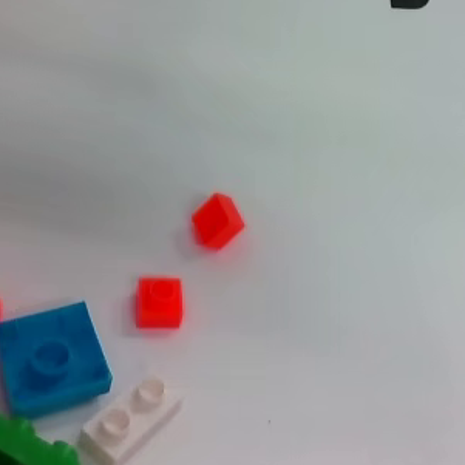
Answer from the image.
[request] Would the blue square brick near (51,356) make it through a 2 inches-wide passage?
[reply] yes
